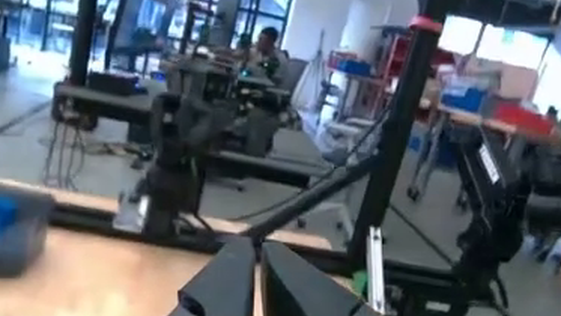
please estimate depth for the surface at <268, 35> 4.83 m
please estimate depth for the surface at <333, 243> 1.02 m
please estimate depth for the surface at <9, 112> 4.19 m
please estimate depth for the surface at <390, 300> 0.90 m
